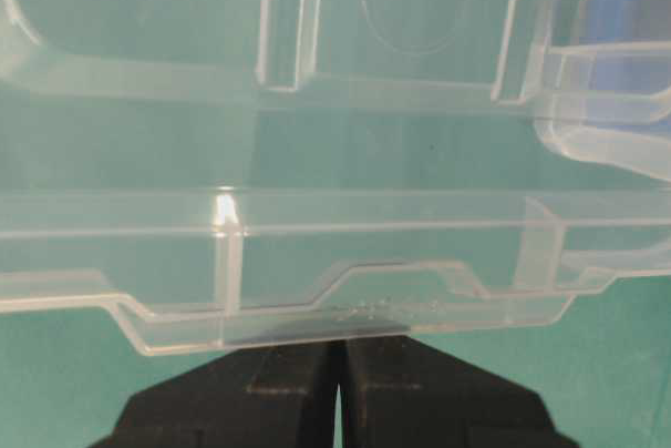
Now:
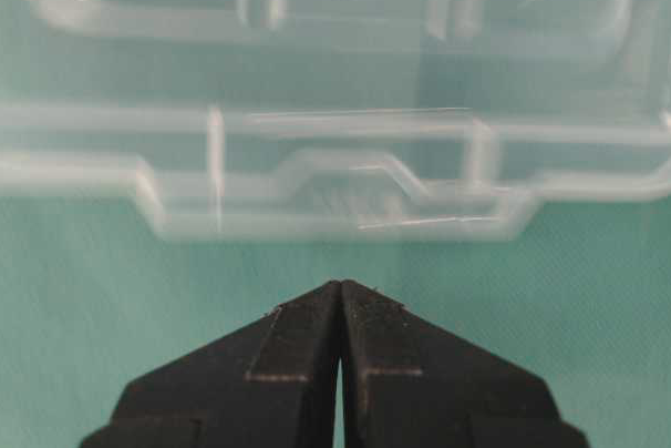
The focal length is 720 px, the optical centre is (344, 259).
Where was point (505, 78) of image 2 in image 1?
[316, 117]
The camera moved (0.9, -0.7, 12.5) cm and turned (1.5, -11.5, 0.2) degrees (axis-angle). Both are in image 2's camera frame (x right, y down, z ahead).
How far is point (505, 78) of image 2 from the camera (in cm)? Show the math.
Match in image 1: (316, 117)
Lens distortion: small
Corrected for the turn = (316, 117) rotated by (-1.5, 11.5, -0.2) degrees = (461, 135)
Disparity in y = 135 − 78 = 57 px
Pixels from centre = 135 − 259 = -124 px
Depth = (focal length × move down − pixels from centre × move ahead) ÷ disparity = (720 × (-0.7) − (-124) × 12.5) ÷ 57 = (-504 − (-1550)) ÷ 57 = 1046 ÷ 57 = 18.4 cm
